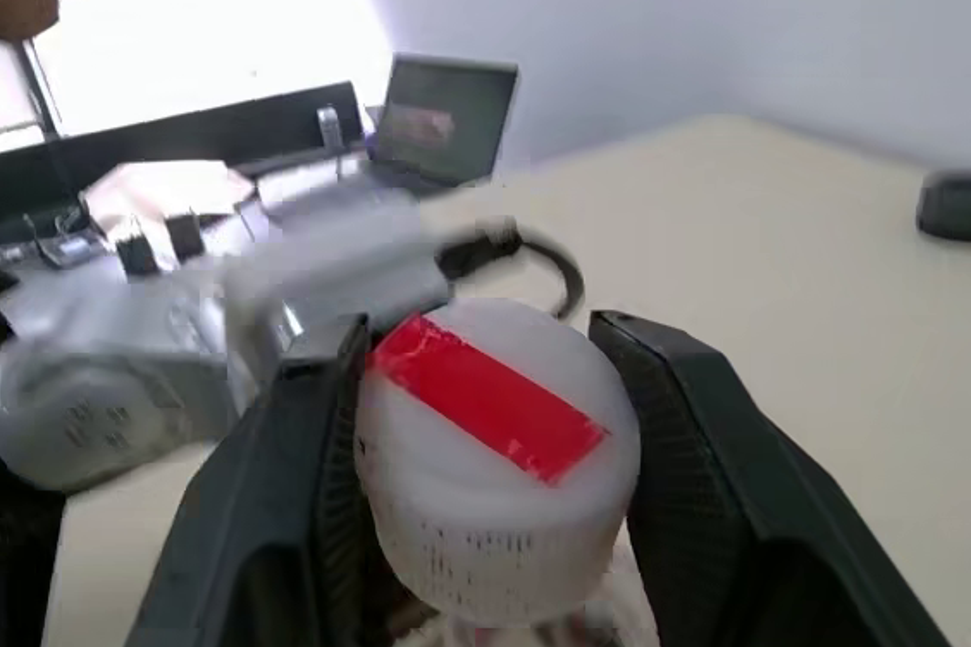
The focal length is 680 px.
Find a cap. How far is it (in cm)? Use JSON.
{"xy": [488, 462], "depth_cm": 7.6}
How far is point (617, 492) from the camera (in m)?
0.07
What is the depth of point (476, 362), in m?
0.09
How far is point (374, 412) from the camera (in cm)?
8.5
